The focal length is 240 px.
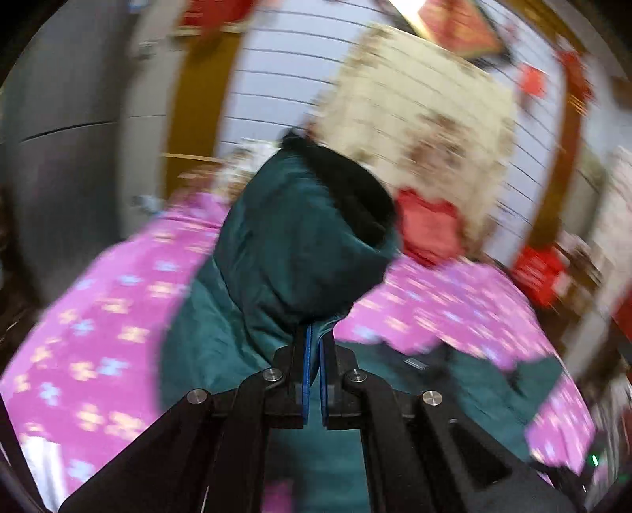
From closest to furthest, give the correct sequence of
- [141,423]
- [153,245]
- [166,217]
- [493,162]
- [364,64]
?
[141,423] → [153,245] → [166,217] → [364,64] → [493,162]

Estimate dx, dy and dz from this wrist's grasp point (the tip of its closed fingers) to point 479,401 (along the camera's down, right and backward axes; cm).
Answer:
(21.4, 29.8, -18.8)

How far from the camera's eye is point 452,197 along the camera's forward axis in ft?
3.264

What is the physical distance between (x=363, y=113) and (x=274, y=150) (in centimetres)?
37.4

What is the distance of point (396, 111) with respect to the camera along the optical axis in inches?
30.90

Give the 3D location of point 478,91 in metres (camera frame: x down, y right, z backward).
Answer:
(-0.760, 0.709, -0.675)

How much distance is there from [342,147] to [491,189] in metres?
0.701

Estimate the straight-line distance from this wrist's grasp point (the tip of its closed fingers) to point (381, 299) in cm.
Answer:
49.6

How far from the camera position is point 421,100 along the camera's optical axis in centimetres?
75.3

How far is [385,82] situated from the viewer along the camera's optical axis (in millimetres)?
724

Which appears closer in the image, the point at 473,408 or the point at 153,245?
the point at 473,408

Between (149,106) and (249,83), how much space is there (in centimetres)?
59.0

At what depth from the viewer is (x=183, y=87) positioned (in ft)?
2.682

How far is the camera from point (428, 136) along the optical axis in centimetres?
83.3

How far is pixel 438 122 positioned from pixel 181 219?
103.0 cm

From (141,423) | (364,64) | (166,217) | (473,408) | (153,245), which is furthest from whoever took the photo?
(364,64)

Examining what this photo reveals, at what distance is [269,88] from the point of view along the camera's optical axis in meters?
0.878

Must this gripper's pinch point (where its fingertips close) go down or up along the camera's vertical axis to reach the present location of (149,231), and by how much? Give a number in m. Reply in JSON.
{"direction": "up", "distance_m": 0.120}

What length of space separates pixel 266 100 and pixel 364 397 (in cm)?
117.4

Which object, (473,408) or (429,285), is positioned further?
(429,285)

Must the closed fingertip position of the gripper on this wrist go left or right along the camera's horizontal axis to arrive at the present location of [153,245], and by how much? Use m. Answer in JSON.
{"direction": "left", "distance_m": 0.383}

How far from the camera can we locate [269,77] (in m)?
0.848

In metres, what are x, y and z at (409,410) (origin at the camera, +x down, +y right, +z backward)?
(0.048, 0.031, -0.065)

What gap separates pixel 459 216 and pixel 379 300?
776mm

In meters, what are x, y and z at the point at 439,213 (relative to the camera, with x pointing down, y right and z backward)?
(-0.236, 0.563, -1.000)

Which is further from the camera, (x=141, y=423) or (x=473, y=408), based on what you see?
(x=473, y=408)

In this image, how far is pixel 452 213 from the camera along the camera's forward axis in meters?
1.026
